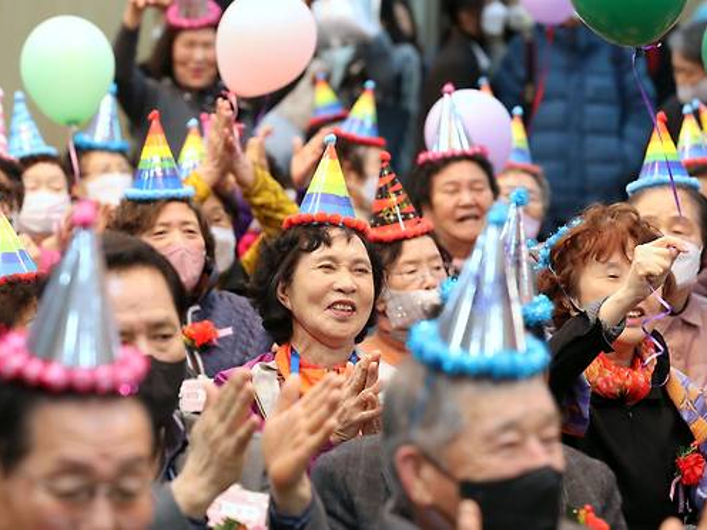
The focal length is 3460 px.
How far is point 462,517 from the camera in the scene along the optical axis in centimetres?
633

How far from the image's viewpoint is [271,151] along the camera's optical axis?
18059 mm

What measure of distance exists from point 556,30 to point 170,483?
35.6ft

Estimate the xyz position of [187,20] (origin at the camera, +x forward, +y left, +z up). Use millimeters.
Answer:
(16322, 783, 1153)

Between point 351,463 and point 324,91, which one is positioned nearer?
point 351,463

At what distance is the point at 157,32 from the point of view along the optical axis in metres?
20.0

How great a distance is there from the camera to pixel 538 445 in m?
6.53

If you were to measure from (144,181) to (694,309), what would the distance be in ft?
6.73

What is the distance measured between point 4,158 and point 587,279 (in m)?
4.06

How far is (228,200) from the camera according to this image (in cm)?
1431

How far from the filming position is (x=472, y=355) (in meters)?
6.49

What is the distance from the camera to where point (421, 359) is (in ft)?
21.6

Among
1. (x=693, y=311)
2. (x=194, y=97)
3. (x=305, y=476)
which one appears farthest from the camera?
(x=194, y=97)

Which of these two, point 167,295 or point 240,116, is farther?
point 240,116

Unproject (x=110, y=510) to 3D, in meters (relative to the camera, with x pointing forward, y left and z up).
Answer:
(6.03, 0.42, -0.43)

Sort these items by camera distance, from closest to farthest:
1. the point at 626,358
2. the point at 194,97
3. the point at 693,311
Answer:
the point at 626,358 → the point at 693,311 → the point at 194,97

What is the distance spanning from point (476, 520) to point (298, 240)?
4698 mm

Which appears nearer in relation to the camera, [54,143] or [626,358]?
[626,358]

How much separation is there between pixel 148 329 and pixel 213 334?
3970mm

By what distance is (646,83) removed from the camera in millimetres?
18248

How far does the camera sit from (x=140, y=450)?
20.3 ft

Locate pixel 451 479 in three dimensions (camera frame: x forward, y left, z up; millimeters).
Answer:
(6533, -184, -405)

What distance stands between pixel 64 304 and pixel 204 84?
10257 millimetres
